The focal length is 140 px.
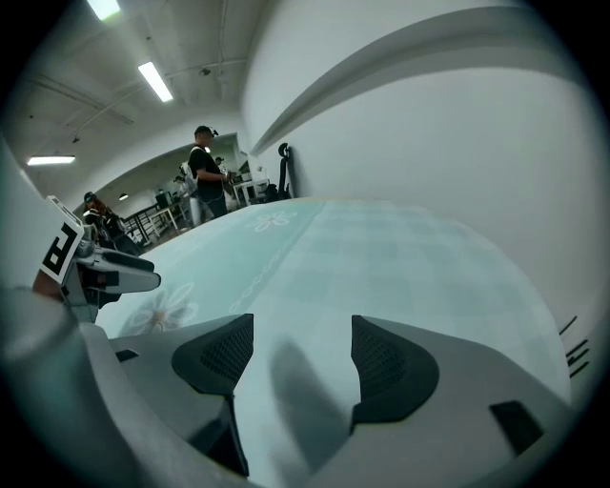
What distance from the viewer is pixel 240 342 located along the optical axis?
7.4cm

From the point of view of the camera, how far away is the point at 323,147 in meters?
1.08

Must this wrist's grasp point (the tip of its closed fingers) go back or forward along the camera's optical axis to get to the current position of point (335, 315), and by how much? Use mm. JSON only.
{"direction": "forward", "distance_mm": 34}

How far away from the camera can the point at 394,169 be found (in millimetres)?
662

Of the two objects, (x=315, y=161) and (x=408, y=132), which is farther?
(x=315, y=161)

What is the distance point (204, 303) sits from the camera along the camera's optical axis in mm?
174

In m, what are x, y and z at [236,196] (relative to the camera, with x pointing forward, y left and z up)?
(3.870, 1.920, 1.377)

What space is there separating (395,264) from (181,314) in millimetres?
316

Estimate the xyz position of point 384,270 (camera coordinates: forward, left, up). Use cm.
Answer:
(18.5, -11.4, -3.6)

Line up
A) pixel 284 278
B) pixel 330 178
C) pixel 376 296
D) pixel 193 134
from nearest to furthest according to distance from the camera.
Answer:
pixel 376 296 → pixel 284 278 → pixel 330 178 → pixel 193 134

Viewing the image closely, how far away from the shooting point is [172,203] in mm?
3551

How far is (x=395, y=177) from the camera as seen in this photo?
2.228ft

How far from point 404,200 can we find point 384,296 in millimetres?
765

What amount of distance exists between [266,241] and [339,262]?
0.17m

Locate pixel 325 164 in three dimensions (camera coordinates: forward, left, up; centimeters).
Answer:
(115.5, -19.4, 69.4)

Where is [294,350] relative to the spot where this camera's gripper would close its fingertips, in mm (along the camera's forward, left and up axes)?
(8, 0, -44)

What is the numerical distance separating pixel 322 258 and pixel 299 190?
5.491 feet

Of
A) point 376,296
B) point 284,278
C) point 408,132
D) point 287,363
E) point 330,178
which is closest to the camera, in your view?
point 287,363

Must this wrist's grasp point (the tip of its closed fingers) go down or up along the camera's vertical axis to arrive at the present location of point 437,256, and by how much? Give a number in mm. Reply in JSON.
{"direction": "up", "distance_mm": 33}

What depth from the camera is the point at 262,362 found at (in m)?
0.11

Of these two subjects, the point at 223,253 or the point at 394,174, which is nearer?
the point at 223,253

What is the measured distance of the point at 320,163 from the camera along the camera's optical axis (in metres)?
1.20

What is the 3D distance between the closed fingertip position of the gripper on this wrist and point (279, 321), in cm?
5.1

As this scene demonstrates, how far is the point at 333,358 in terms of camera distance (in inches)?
4.04

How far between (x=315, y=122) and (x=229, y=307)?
56.70 inches

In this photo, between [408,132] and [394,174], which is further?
[394,174]

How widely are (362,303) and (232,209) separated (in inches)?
159.83
